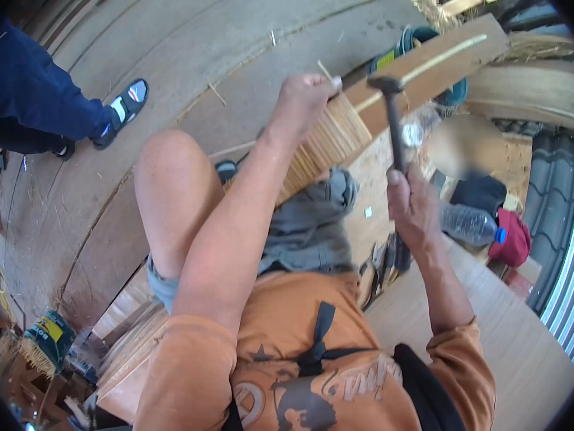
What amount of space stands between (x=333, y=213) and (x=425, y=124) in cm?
43.5

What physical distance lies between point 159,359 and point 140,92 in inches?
30.53

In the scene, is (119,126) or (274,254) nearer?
(274,254)

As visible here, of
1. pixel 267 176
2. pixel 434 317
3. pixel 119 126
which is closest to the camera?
pixel 267 176

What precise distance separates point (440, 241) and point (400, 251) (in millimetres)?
79

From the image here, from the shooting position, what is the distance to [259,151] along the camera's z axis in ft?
0.742

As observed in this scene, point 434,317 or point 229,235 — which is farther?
point 434,317

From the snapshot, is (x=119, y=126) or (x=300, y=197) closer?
(x=300, y=197)

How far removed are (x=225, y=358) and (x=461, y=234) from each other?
52.6cm

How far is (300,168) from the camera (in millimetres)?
311

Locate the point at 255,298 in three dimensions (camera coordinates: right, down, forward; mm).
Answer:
(-41, 110, 278)

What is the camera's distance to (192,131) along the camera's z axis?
646mm

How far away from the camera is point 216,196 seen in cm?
27.3

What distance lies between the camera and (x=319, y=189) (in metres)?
0.326

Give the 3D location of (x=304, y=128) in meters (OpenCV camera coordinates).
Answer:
(0.021, -0.101, 0.244)

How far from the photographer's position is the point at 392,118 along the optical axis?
19.3cm

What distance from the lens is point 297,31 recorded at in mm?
638

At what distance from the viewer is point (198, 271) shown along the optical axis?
200 millimetres

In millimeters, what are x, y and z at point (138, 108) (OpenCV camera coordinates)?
(-506, -362, 561)

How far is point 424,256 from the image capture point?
9.28 inches

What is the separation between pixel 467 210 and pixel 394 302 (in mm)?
321

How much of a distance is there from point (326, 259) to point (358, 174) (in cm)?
25.0

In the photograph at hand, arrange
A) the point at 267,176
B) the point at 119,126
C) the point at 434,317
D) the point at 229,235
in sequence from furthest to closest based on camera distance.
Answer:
the point at 119,126 → the point at 434,317 → the point at 267,176 → the point at 229,235
